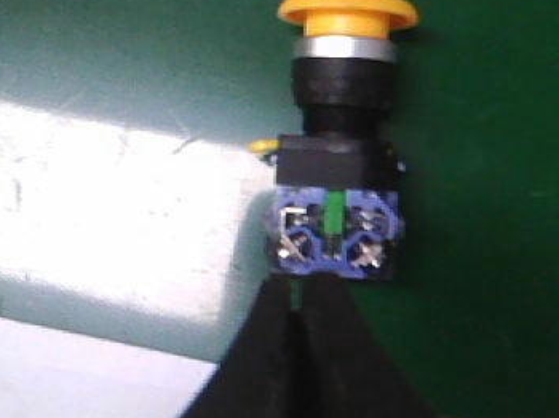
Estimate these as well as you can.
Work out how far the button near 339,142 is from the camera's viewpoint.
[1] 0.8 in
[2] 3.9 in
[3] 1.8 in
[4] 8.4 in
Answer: [4] 8.4 in
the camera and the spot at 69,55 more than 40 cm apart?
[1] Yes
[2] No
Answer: [2] No
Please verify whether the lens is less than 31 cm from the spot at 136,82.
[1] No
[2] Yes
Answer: [2] Yes
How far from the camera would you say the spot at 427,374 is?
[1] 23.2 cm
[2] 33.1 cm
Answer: [1] 23.2 cm
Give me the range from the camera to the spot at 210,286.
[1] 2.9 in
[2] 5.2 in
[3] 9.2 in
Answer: [3] 9.2 in
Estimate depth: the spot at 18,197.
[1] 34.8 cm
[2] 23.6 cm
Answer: [2] 23.6 cm
